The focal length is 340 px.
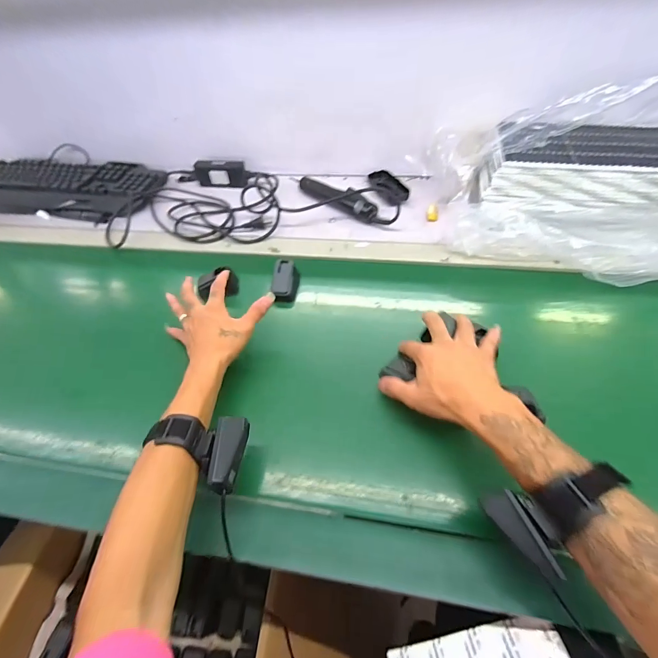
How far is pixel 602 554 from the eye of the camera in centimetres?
25.4

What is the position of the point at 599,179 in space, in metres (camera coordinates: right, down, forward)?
(0.429, -0.240, 0.552)

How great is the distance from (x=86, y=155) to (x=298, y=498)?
935mm

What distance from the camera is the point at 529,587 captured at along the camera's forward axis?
31.6cm

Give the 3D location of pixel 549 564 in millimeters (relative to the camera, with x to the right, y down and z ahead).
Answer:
(175, 188, 279)

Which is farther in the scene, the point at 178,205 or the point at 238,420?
the point at 178,205

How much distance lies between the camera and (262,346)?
0.596 meters

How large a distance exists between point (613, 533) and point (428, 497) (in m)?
0.158

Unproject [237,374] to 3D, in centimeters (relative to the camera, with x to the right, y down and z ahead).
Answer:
(-16.1, 7.8, 58.5)

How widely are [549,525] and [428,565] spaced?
0.440ft

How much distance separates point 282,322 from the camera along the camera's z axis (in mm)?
594

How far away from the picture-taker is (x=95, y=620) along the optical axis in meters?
0.217

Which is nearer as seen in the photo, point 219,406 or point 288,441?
point 219,406

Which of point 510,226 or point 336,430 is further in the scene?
point 336,430

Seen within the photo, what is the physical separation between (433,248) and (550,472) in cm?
41.8

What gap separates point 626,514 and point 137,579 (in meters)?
0.353

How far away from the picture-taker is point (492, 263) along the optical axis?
586mm

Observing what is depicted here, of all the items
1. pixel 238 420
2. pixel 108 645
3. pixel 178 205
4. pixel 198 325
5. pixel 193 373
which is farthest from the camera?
pixel 178 205

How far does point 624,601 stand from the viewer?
0.244 m

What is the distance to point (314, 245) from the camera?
62.9 centimetres

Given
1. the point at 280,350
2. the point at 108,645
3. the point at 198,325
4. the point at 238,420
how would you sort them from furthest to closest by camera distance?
1. the point at 280,350
2. the point at 198,325
3. the point at 238,420
4. the point at 108,645

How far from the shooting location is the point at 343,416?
67.0 cm

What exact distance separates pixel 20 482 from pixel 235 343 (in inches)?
22.75
